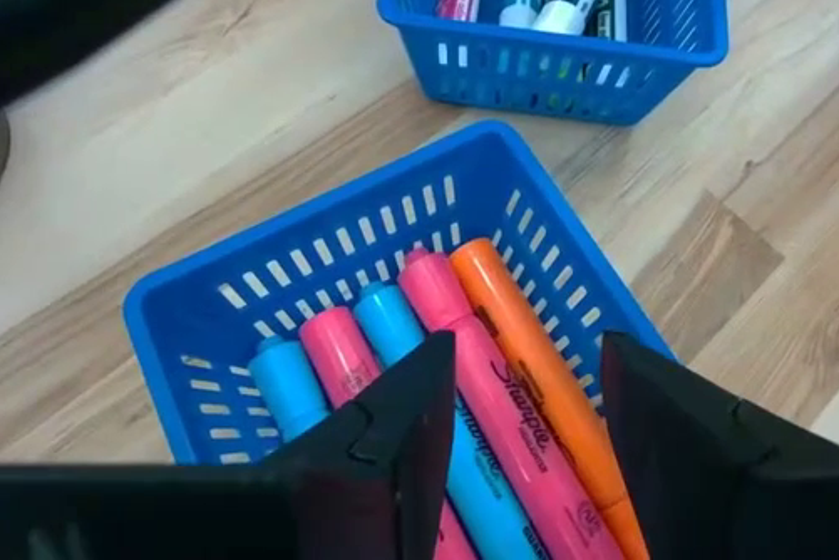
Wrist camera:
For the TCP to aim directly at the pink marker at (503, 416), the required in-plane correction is 0.4 cm to the left and 4.0 cm down.
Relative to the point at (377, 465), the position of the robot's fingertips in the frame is higher.
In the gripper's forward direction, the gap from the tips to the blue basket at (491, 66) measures 10.6 cm.
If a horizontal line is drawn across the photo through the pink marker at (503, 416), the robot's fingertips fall above it.
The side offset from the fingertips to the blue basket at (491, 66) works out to 0.7 cm to the left.
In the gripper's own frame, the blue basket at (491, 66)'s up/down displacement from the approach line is 5.5 cm up.
